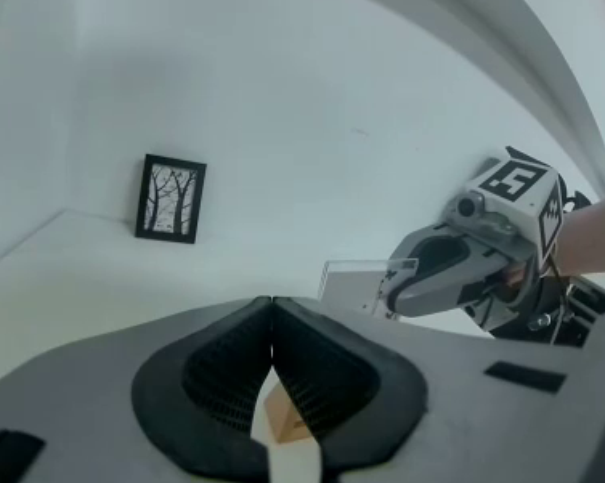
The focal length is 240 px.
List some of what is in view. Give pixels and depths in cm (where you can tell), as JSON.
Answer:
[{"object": "holder", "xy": [284, 419]}, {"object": "card", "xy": [352, 288], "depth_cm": 17.3}]

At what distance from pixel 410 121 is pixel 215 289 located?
0.555 meters

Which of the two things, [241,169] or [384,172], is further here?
[384,172]

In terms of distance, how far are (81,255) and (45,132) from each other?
212 millimetres

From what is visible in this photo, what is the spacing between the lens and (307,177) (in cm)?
48.5

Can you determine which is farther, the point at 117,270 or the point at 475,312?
the point at 117,270

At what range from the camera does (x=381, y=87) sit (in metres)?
0.445

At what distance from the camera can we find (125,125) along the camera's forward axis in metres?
0.325

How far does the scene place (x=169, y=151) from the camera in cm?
37.4

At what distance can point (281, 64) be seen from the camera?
364mm

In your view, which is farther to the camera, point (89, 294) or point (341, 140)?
point (341, 140)

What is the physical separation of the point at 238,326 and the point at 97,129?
460 mm

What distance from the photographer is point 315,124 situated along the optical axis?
0.439m

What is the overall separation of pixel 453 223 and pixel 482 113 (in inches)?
24.17

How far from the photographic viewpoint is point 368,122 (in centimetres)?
47.3

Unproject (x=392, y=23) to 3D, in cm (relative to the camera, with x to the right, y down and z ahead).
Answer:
(21.6, -45.5, 38.1)

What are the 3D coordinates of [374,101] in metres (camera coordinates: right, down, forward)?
(0.163, -0.289, 0.455)

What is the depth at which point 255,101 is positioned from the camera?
383 millimetres
